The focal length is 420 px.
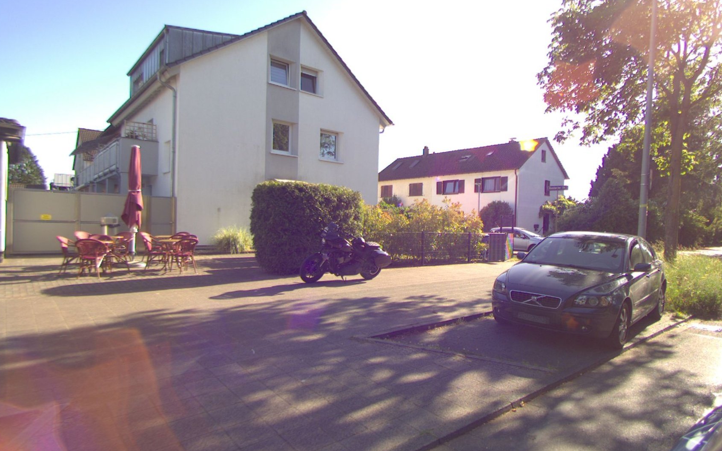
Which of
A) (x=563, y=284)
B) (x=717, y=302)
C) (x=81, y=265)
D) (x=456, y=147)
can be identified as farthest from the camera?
(x=456, y=147)

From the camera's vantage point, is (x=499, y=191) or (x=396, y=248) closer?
(x=396, y=248)

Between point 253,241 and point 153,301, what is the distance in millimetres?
3937

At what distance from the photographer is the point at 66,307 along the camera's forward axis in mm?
6066

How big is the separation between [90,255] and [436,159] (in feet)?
126

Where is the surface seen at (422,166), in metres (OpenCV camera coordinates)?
(6.40, -5.85, 43.93)

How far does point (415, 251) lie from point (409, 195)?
30.7m

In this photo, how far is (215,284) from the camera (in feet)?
28.0

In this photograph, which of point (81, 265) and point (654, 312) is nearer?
point (654, 312)

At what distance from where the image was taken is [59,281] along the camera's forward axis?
8134 millimetres

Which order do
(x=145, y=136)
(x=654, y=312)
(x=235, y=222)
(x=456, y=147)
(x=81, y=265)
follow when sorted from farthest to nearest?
(x=456, y=147) > (x=145, y=136) > (x=235, y=222) > (x=81, y=265) > (x=654, y=312)

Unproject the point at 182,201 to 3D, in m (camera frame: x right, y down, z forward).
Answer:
(-6.54, -0.84, 15.44)

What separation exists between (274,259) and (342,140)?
11.4 meters

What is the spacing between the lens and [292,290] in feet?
26.7

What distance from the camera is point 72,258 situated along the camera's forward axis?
30.1ft

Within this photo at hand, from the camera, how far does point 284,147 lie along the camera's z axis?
64.4 feet

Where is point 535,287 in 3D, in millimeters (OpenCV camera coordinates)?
(2323, 801, 5646)

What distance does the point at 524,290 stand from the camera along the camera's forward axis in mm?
5760

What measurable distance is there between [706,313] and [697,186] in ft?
123

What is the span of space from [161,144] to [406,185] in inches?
1180

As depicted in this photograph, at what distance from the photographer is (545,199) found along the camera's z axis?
1465 inches

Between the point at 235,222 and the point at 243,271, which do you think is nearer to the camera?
the point at 243,271

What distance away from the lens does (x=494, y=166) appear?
35894 mm
